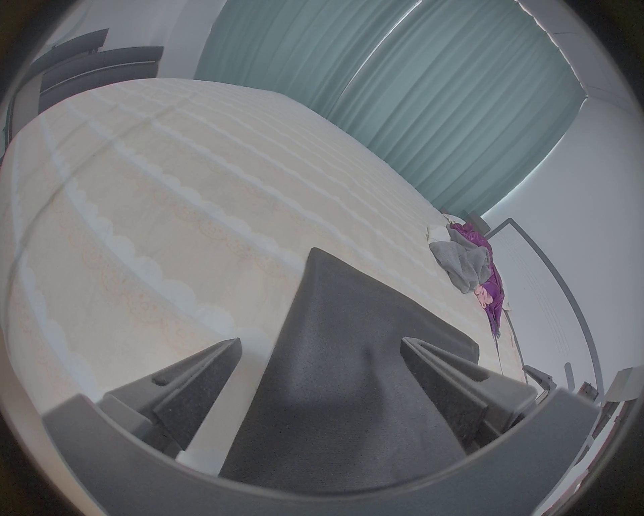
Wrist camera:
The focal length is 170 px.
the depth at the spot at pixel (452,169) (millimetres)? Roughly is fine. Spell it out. one thousand one hundred sixty-four millimetres
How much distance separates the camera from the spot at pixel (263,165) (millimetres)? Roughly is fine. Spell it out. two hundred twenty millimetres
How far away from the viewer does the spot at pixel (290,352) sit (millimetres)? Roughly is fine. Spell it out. ninety-nine millimetres
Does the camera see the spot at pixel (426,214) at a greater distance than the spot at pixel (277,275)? yes
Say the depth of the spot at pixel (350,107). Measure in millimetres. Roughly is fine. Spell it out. one thousand ninety-two millimetres
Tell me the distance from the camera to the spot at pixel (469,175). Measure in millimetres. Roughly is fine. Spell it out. one thousand one hundred forty-three millimetres
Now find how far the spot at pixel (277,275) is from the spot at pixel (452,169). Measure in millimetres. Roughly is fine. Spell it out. one thousand seven hundred thirty-one millimetres
